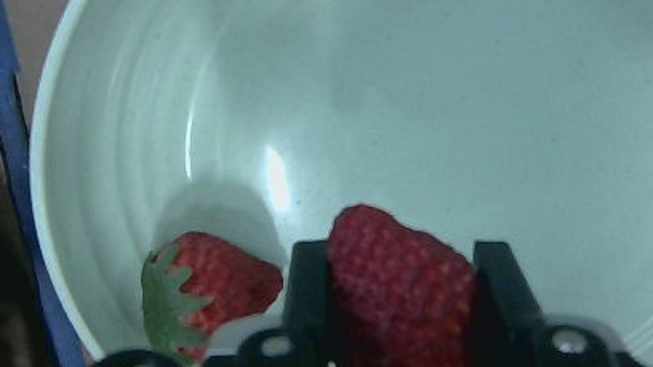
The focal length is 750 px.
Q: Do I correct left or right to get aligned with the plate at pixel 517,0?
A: right
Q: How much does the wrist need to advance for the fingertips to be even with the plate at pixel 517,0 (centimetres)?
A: 2.7 centimetres
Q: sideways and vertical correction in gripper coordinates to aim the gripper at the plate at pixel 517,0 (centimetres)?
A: 2.7 centimetres to the right, 5.8 centimetres up
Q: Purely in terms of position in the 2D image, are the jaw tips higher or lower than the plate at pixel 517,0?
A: lower
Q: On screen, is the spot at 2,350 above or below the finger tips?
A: below
